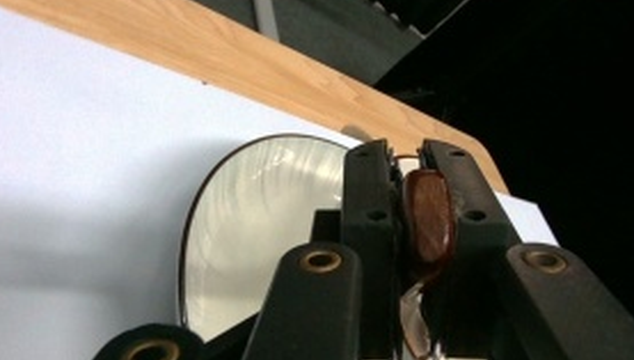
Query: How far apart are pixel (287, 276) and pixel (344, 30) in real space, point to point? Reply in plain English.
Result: A string stretched from pixel (287, 276) to pixel (344, 30) would measure 209.3 cm.
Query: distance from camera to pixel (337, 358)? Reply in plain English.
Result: The camera sees pixel (337, 358) at a depth of 5.5 cm.
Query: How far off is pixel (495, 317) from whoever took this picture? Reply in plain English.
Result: In camera coordinates, pixel (495, 317) has a depth of 8.0 cm.
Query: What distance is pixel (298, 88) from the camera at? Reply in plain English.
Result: The distance between the lens and pixel (298, 88) is 36.5 cm.
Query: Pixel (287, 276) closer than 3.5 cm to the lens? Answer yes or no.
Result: no
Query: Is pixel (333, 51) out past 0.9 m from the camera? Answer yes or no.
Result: yes
